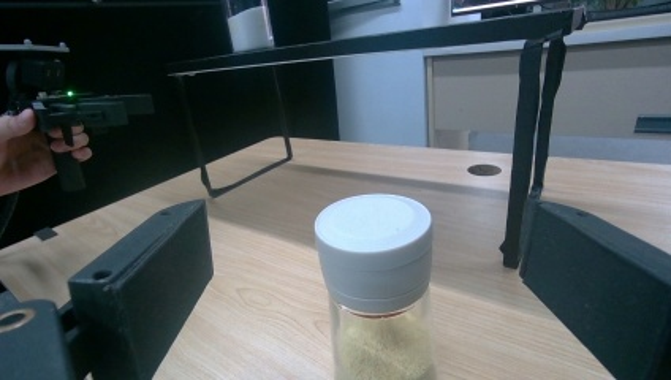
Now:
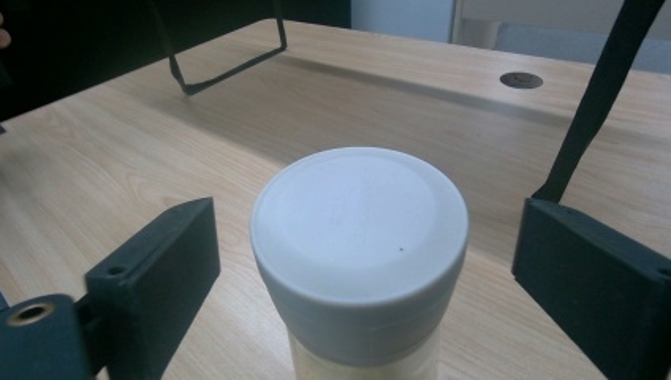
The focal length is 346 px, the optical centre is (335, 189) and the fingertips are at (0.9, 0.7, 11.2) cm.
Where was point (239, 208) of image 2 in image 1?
[267, 278]
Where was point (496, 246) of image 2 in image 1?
[477, 288]
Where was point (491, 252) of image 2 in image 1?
[475, 293]
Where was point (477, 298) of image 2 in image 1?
[467, 326]
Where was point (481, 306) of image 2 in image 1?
[471, 331]
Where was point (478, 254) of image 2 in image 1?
[465, 294]
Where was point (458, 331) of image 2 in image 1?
[454, 350]
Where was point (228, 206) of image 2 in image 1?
[258, 277]
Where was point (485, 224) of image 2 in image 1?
[467, 273]
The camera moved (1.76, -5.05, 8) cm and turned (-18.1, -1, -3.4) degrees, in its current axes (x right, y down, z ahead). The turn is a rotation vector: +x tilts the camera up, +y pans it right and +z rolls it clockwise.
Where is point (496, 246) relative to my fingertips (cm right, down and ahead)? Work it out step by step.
Same point in image 1: (477, 288)
Lens distortion: small
Without the rotation = (477, 288) rotated by (18.1, 1, 3.4) degrees = (475, 185)
Shift in y = 185 - 246 = -61 px
Pixels from centre = 185 - 189 = -4 px
Depth = (focal length × move down - pixels from centre × move ahead) / shift = (346 × (-5.05) - (-4) × 8) / (-61) = (-1747.3 - (-32)) / (-61) = -1715.3 / (-61) = 28.1 cm
Right of the camera = (x - centre x) × depth / focal length = (496 - 335) × 28.1 / 346 = 13.1 cm
Down from the camera = (y - centre y) × depth / focal length = (246 - 189) × 28.1 / 346 = 4.6 cm
From the fingertips = (right, down, depth) - fingertips = (13.1, 4.6, 28.1) - (0.9, 0.7, 11.2) = (12.2, 3.9, 16.9) cm
Would closing now pinch that exact spot? no
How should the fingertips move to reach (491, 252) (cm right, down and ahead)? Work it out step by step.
Same point in image 1: (475, 293)
Lens distortion: small
Without the rotation = (475, 293) rotated by (18.1, 1, 3.4) degrees = (473, 189)
Shift in y = 189 - 252 = -63 px
Pixels from centre = 189 - 189 = 0 px
Depth = (focal length × move down - pixels from centre × move ahead) / shift = (346 × (-5.05) - 0 × 8) / (-63) = (-1747.3 - 0) / (-63) = -1747.3 / (-63) = 27.7 cm
Right of the camera ≈ 12.7 cm
Down from the camera ≈ 5.1 cm
From the fingertips = (right, down, depth) - fingertips = (12.7, 5.1, 27.7) - (0.9, 0.7, 11.2) = (11.8, 4.4, 16.5) cm
Would closing now pinch that exact spot? no
